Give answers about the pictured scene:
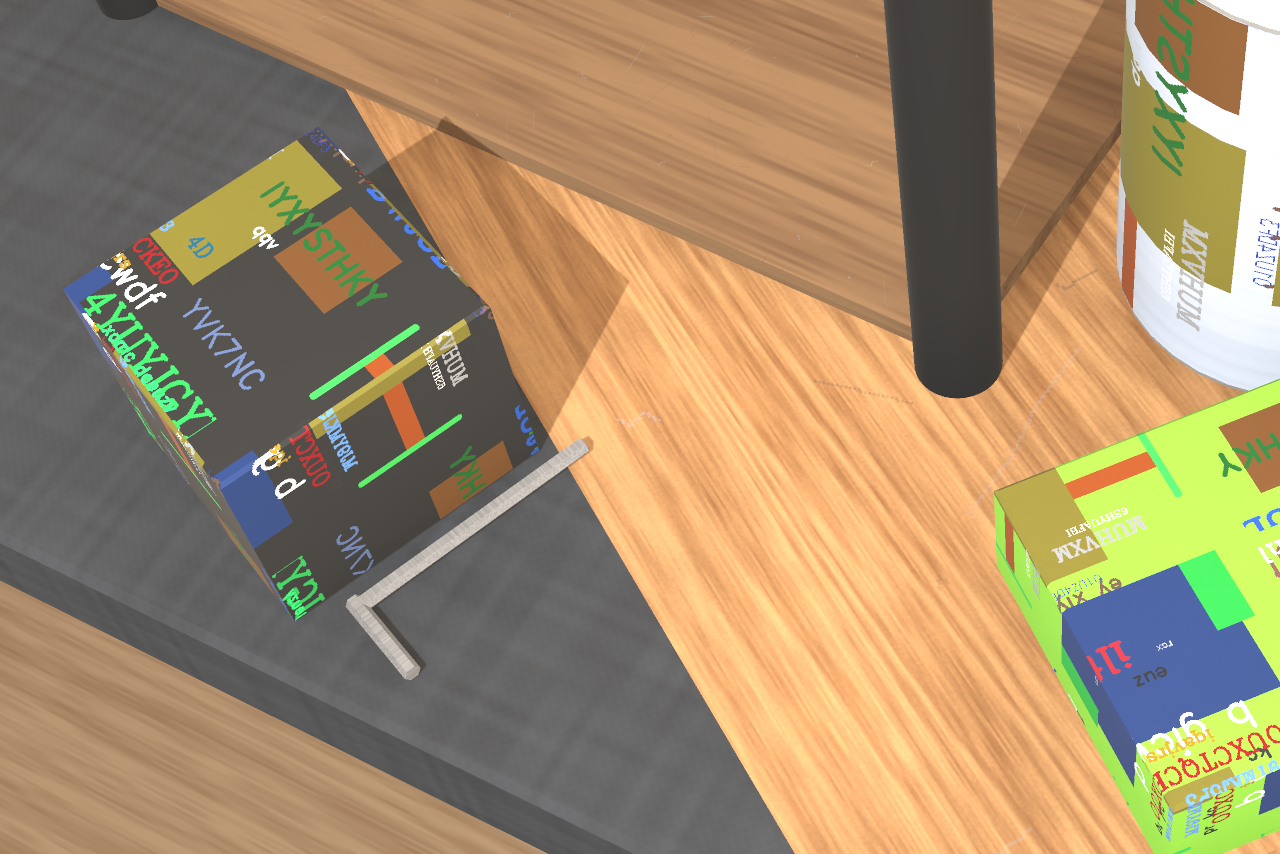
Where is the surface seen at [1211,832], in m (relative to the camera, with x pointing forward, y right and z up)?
(0.385, 0.099, -0.070)

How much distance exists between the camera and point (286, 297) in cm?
43.5

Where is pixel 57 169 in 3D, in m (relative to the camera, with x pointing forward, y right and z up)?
(0.536, -0.140, 0.062)

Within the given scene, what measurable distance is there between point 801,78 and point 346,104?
11.0 cm

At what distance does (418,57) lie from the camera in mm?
531

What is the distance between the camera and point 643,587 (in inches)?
17.52

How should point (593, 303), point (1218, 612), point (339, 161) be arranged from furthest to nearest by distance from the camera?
point (593, 303)
point (339, 161)
point (1218, 612)

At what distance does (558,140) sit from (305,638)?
0.133 metres

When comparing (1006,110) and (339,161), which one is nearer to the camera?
(339,161)

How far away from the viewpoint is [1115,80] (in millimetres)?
494

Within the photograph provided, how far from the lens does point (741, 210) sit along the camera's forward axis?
1.605 feet

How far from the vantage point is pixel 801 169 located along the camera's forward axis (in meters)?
0.493

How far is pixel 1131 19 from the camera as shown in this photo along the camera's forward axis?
0.401 metres

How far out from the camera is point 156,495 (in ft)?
1.563

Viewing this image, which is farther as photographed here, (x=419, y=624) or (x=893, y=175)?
(x=893, y=175)

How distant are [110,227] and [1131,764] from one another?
0.271 meters

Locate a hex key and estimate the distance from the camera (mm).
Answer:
(441, 549), 454 mm

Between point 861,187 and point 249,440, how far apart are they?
0.152m
